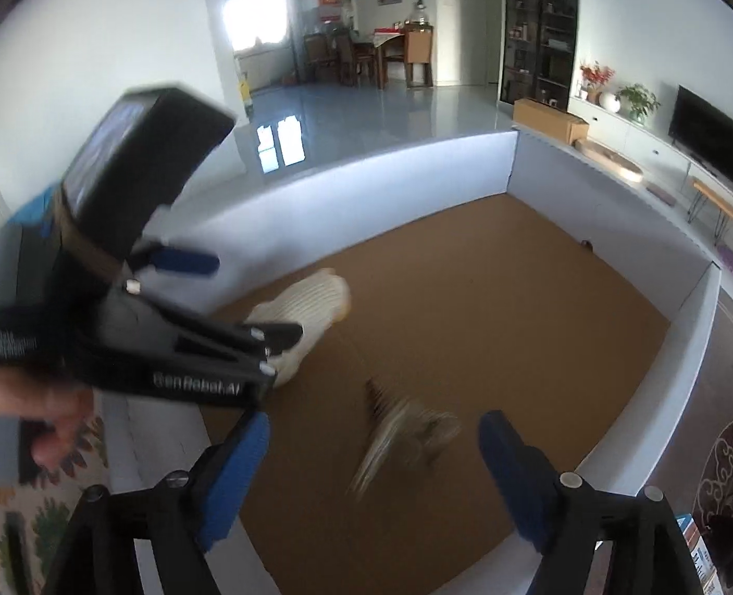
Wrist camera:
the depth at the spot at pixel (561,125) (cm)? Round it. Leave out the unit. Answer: 204
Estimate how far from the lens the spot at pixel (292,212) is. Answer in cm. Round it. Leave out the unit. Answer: 28
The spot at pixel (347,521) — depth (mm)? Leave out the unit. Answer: 178
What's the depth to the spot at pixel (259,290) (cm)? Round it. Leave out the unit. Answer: 32
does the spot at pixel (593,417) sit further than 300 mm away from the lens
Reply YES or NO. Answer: NO
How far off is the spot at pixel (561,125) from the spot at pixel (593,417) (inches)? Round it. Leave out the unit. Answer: 110
